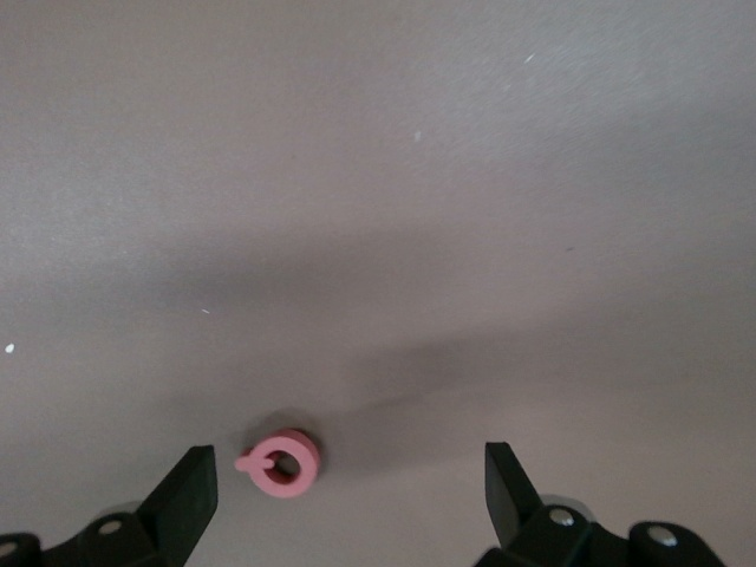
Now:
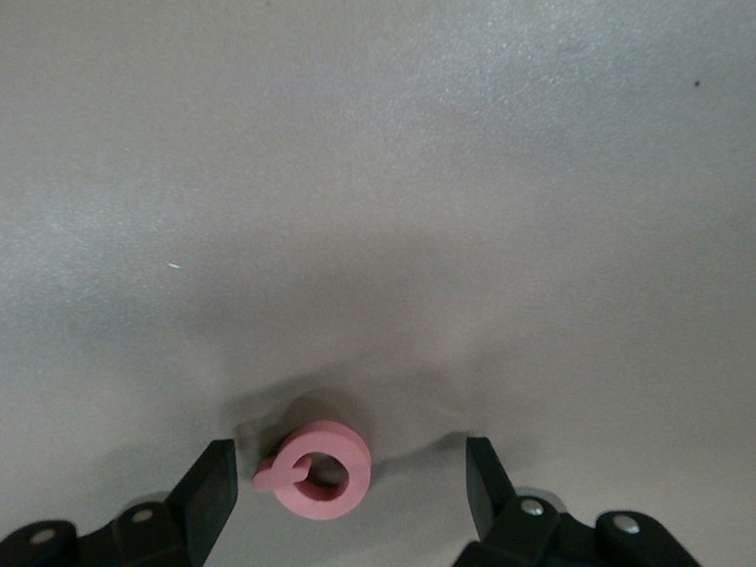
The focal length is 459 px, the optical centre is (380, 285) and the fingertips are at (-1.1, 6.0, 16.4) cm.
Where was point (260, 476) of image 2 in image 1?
[240, 463]
